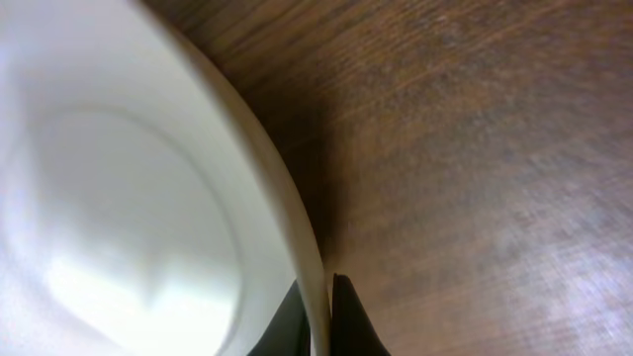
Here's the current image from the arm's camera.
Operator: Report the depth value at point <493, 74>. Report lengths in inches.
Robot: Close to 3.5 in.
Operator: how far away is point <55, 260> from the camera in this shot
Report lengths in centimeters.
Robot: Point <55, 260> sits about 13.8 cm away.
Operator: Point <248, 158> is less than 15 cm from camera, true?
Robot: Yes
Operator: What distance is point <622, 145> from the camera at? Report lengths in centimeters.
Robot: I'd say 8.5 cm.
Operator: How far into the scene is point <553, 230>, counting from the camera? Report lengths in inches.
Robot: 3.7 in, roughly.
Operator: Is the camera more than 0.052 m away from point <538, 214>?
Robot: Yes
